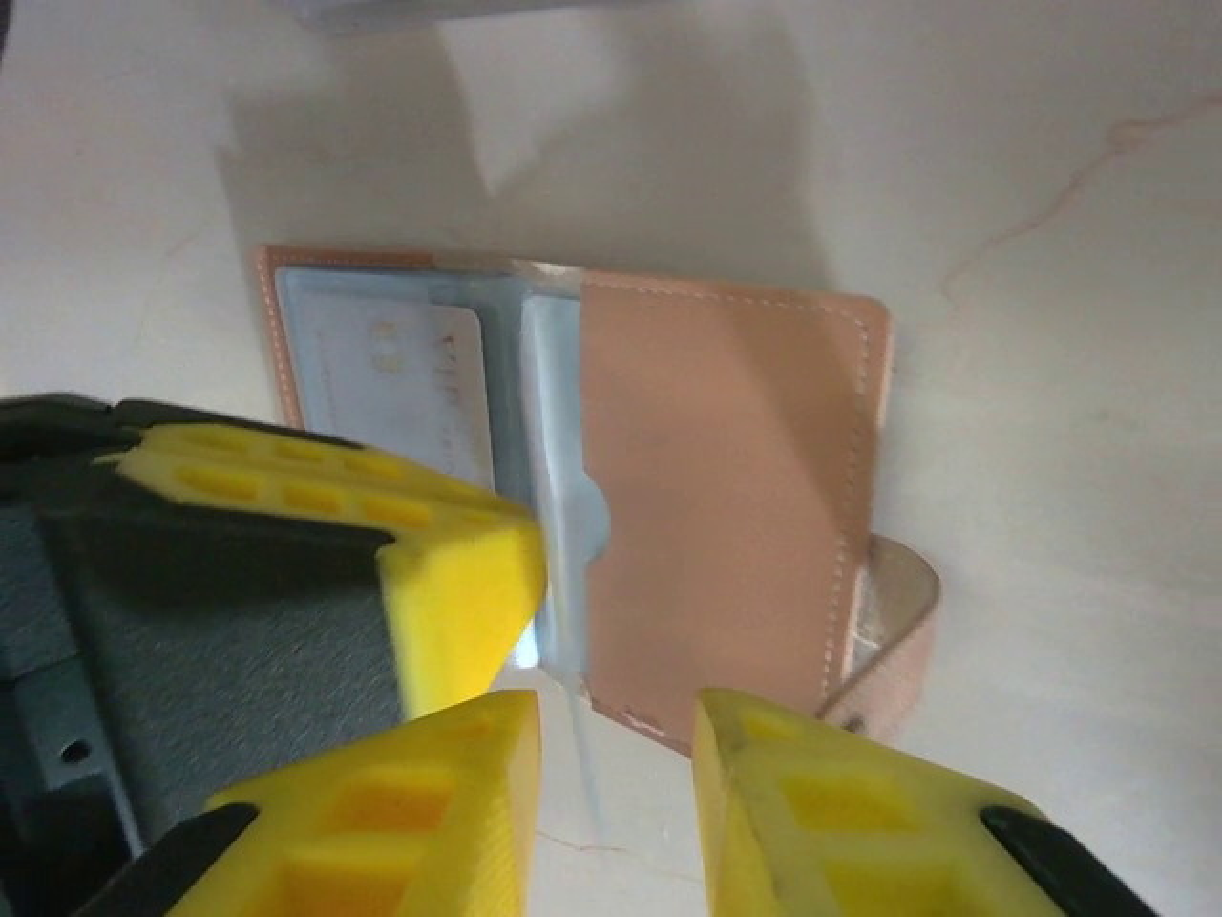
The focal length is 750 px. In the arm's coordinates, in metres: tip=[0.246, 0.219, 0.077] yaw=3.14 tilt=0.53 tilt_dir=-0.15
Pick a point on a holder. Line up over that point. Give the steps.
Holder: pixel (726, 497)
Going straight down, the gripper lands at: (769, 542)
Error right in the picture ≈ -0.009 m
Error up in the picture ≈ 0.007 m
Picture right, in the arm's axes = (cos(yaw), sin(yaw)) = (cos(3.14), sin(3.14)) = (-1.000, 0.002)
Picture up, in the arm's axes = (-sin(yaw), cos(yaw)) = (-0.002, -1.000)
Move = error right · picture right + error up · picture up = -0.009 · (-1.000, 0.002) + 0.007 · (-0.002, -1.000) = (0.009, -0.007) m
New position = tip + move = (0.246, 0.219) + (0.009, -0.007) = (0.255, 0.212) m
Length of the move = √(0.009² + (-0.007)²) = 0.011 m
Lined up before moving (within 0.02 m)? 0.011 < 0.02, so yes
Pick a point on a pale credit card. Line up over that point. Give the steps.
Pale credit card: pixel (392, 373)
Going straight down, the gripper lands at: (769, 542)
Error right in the picture ≈ -0.087 m
Error up in the picture ≈ 0.021 m
Picture right, in the arm's axes = (cos(yaw), sin(yaw)) = (cos(3.14), sin(3.14)) = (-1.000, 0.002)
Picture up, in the arm's axes = (-sin(yaw), cos(yaw)) = (-0.002, -1.000)
Move = error right · picture right + error up · picture up = -0.087 · (-1.000, 0.002) + 0.021 · (-0.002, -1.000) = (0.087, -0.021) m
New position = tip + move = (0.246, 0.219) + (0.087, -0.021) = (0.333, 0.198) m
Length of the move = √(0.087² + (-0.021)²) = 0.089 m
Lined up before moving (within 0.02 m)? 0.089 ≥ 0.02, so no
